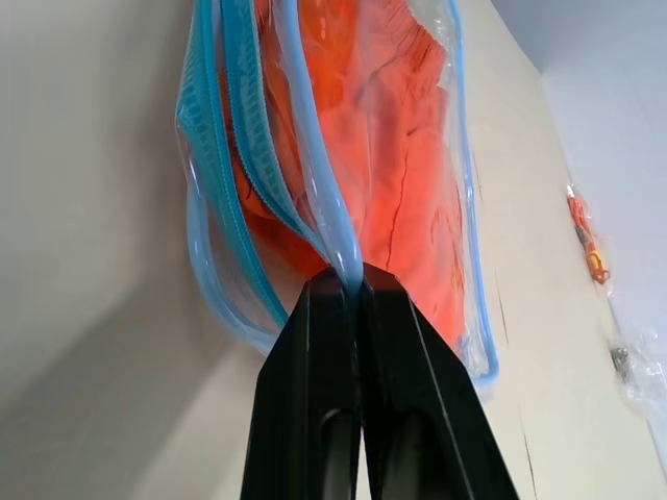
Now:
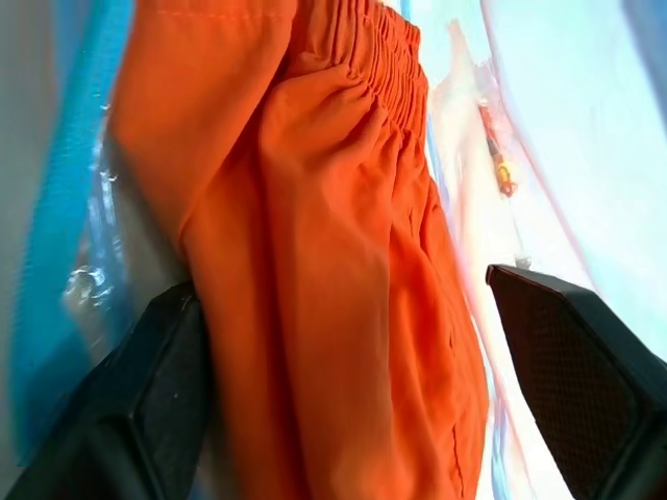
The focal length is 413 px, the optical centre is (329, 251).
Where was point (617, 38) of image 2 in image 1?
out of view
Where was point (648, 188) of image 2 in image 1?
out of view
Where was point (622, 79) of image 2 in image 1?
out of view
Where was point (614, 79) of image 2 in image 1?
out of view
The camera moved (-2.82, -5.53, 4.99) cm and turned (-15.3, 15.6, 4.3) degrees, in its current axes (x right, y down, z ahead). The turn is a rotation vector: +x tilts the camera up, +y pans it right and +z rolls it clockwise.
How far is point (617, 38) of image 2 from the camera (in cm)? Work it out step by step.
In image 1: out of view, so can't triangulate
Estimated depth: about 56.1 cm
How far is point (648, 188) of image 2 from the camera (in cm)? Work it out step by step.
In image 1: out of view, so can't triangulate
Estimated depth: about 53.6 cm
